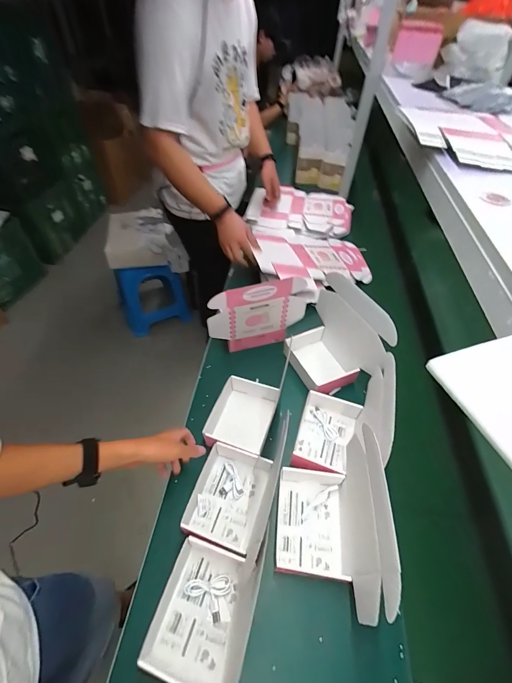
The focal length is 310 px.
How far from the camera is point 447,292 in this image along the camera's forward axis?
39.27 inches

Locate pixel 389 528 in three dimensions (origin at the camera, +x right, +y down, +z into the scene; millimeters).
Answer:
(176, 246, 403)

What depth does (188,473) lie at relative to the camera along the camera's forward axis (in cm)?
63.1

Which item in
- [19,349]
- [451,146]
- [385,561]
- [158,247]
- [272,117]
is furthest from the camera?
[272,117]

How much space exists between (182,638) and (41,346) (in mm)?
1658

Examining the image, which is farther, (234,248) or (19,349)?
(19,349)

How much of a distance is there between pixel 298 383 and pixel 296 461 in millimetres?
183

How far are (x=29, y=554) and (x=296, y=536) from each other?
2.747ft

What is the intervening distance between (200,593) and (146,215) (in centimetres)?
152.5

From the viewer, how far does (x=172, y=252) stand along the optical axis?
1420 mm

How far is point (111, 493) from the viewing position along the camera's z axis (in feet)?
3.38

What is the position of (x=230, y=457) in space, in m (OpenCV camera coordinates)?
(-0.055, 0.246, 0.653)

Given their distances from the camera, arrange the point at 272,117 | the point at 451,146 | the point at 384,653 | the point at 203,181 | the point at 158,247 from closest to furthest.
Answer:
1. the point at 384,653
2. the point at 451,146
3. the point at 203,181
4. the point at 158,247
5. the point at 272,117

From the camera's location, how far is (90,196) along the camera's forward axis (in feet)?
7.17

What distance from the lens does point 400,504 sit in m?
0.68

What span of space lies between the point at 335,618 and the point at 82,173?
8.319 feet

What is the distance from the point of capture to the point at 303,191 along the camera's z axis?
1323 mm

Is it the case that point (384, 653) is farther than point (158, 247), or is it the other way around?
point (158, 247)

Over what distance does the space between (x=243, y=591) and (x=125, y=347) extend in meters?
1.53

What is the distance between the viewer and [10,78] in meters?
1.51

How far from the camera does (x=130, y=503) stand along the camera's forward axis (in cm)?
103.8

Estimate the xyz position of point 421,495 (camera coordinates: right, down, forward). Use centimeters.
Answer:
(36.1, 33.6, 66.9)
